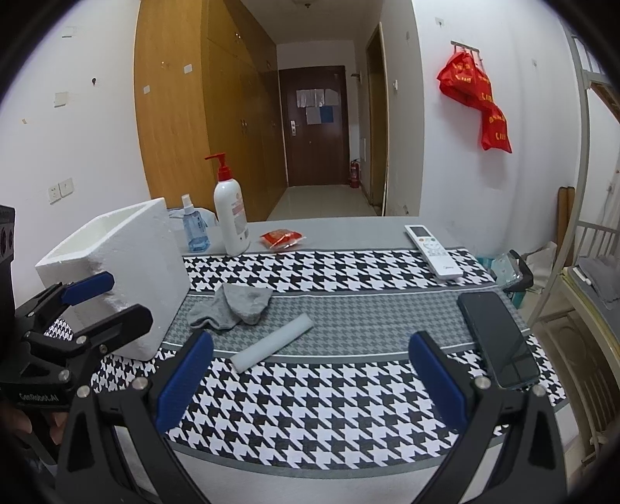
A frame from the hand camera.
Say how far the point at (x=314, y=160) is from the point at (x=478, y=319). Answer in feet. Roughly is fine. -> 12 ft.
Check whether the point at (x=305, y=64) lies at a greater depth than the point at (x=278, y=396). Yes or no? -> Yes.
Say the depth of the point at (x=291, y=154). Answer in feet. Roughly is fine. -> 12 ft.
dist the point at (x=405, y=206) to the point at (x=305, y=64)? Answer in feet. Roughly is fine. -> 10 ft.
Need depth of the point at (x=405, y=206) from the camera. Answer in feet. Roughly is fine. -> 5 ft.
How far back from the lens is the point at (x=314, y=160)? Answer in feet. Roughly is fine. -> 12 ft.
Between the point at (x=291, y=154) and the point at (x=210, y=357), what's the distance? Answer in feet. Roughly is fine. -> 13 ft.
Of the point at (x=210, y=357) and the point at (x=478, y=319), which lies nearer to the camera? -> The point at (x=210, y=357).
